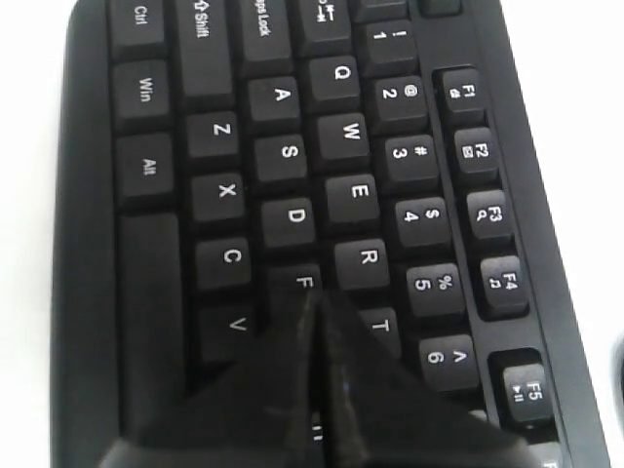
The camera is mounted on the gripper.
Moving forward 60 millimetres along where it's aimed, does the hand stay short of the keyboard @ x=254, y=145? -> nope
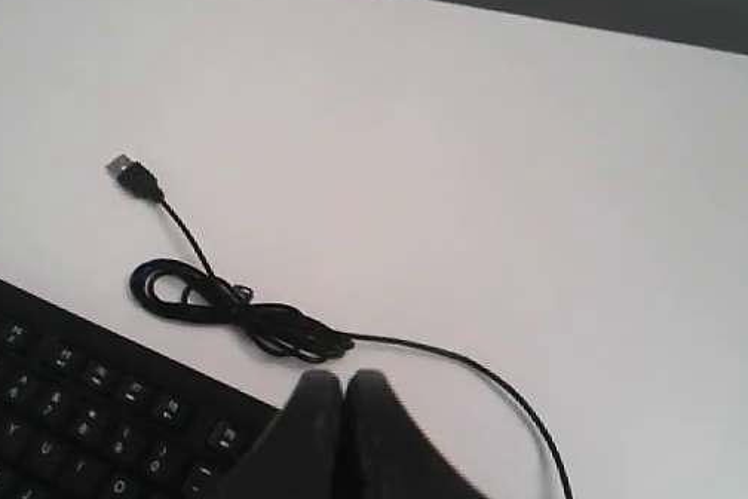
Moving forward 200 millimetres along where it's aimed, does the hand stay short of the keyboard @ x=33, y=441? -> nope
